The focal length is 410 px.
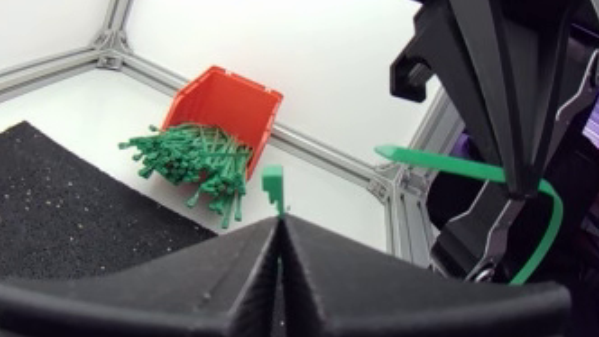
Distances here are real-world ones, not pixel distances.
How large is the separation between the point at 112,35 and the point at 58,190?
491 millimetres

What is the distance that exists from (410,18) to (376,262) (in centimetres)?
76.4

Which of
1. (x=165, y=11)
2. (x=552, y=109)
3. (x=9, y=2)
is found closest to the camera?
(x=552, y=109)

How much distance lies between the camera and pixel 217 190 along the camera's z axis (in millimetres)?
487

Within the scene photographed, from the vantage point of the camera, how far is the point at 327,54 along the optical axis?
2.586 feet

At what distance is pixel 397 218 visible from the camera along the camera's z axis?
71.1 cm

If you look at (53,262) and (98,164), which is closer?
(53,262)

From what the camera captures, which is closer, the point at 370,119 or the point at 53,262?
the point at 53,262

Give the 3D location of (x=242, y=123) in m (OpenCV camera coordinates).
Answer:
(-0.103, -0.081, 0.733)

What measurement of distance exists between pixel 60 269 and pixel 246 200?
32.2 centimetres

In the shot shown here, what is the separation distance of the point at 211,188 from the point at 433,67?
369mm

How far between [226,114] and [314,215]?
24.5 cm

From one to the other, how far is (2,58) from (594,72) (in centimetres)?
82.5

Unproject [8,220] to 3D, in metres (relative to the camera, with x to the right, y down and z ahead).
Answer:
(-0.311, 0.067, 0.359)

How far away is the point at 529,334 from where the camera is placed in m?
0.041

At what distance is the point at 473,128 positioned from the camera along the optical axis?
0.442 ft

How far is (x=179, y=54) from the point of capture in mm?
832

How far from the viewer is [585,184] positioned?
1.184m

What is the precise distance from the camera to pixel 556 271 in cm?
134.8

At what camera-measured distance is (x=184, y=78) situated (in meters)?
0.840

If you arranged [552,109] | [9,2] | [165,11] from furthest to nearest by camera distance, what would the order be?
[165,11], [9,2], [552,109]

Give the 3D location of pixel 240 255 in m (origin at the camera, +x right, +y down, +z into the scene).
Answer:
(-0.010, 0.016, 0.072)

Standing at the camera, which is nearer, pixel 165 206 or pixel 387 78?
pixel 165 206
